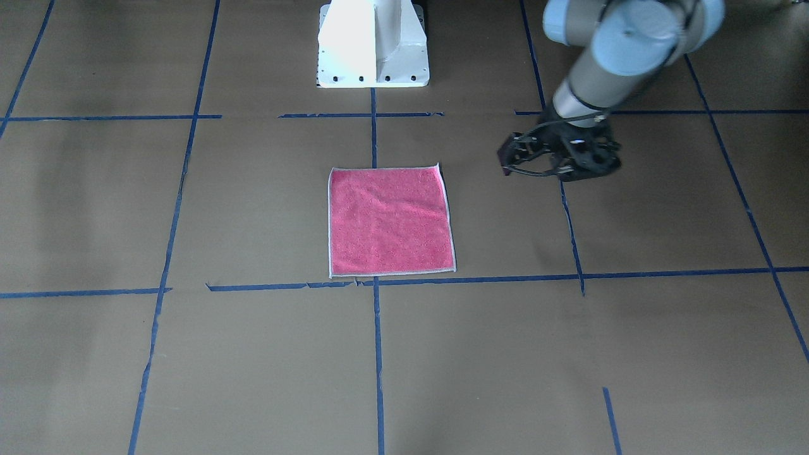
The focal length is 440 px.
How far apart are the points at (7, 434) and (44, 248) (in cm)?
32.6
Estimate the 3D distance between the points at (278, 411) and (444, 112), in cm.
70.9
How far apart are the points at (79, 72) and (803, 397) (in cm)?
162.6
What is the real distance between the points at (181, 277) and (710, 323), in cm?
100.6
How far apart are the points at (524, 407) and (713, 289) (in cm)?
45.1
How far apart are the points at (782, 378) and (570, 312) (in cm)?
39.2
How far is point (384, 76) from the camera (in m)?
1.021
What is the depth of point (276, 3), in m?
1.122
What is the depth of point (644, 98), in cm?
106.0
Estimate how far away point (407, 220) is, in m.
0.887
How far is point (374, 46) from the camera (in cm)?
97.3
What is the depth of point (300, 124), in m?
0.976
